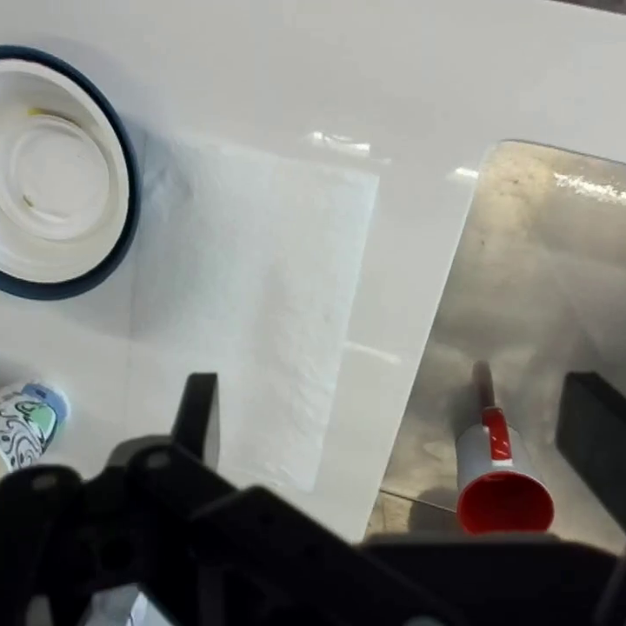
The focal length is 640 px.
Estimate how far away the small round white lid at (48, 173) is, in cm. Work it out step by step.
True size ≈ 9.7 cm
Edge pixels: (48, 115), (48, 240)
Size in the image = 240 - 115 = 125 px
Depth = focal length * true size / size in the image = 640 * 9.7 / 125 = 49.7 cm
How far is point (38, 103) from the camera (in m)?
0.48
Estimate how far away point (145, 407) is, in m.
0.57
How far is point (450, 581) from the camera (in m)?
0.09
